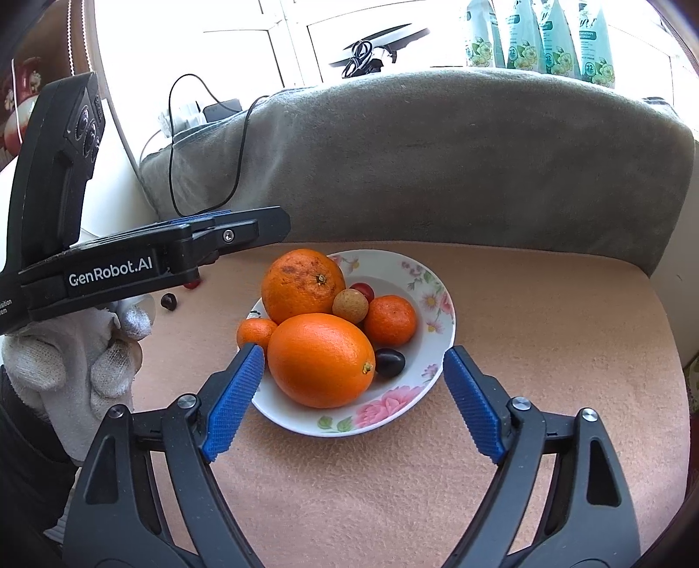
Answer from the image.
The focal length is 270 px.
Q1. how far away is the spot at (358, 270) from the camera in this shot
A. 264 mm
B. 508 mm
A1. A

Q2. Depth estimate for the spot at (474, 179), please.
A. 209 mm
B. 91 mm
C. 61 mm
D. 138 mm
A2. A

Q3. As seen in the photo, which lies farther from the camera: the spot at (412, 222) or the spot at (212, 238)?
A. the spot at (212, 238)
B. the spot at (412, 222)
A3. B

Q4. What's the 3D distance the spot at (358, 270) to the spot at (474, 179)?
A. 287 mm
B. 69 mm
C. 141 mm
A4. C

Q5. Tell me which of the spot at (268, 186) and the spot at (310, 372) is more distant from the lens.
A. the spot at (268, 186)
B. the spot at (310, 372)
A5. A

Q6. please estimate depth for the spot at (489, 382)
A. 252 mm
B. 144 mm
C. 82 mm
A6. C

